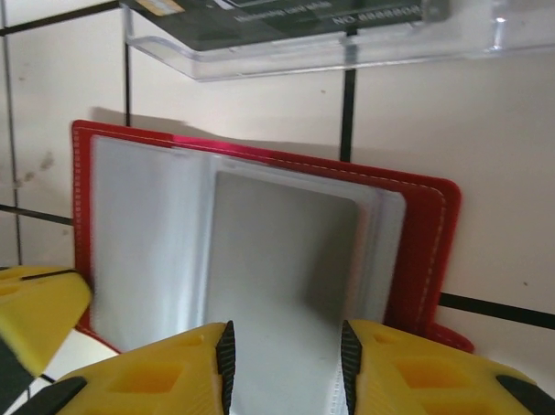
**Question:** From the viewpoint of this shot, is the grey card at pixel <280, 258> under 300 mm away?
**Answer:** Yep.

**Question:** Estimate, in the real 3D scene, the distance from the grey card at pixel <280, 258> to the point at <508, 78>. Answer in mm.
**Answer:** About 77 mm.

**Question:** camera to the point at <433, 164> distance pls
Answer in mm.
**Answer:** About 99 mm.

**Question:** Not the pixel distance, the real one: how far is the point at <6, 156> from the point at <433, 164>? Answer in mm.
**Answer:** About 233 mm.

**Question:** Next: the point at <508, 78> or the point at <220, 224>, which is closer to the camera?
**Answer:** The point at <508, 78>.

